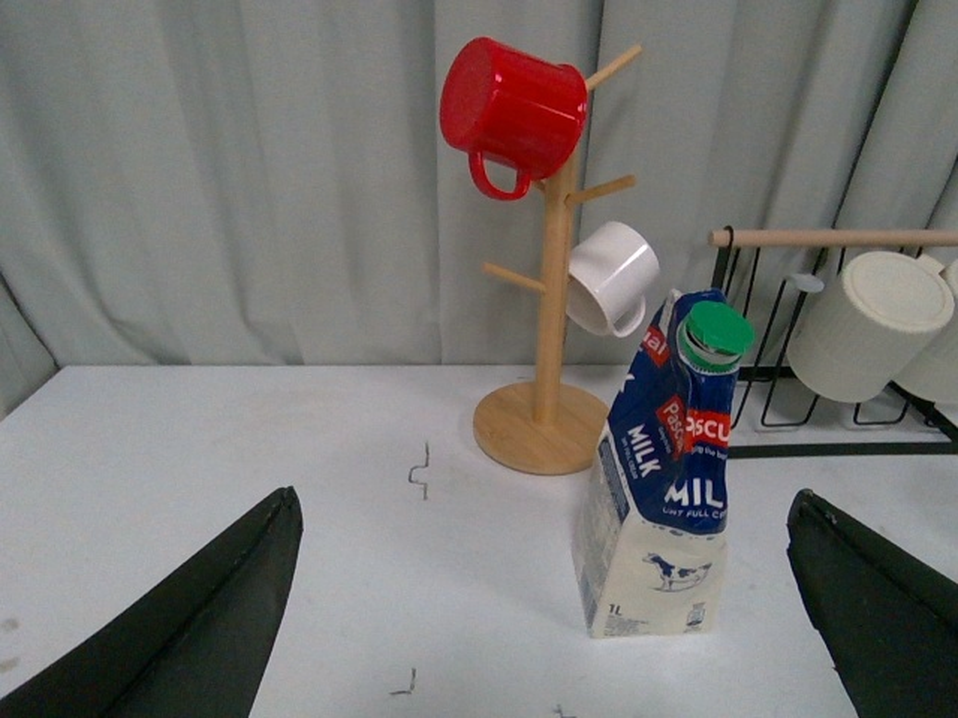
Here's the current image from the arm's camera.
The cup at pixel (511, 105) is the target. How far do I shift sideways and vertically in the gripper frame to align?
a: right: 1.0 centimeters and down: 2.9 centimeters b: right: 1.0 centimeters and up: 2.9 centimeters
b: right: 1.0 centimeters and up: 2.9 centimeters
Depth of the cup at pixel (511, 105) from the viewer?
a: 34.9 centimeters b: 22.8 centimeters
a: 34.9 centimeters
